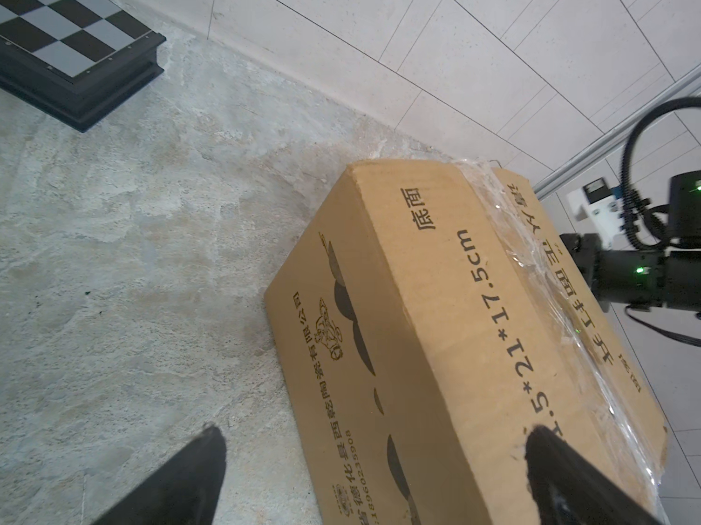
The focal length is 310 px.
[INFO] the box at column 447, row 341 or the checkered board case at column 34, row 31 nearest fingertips: box
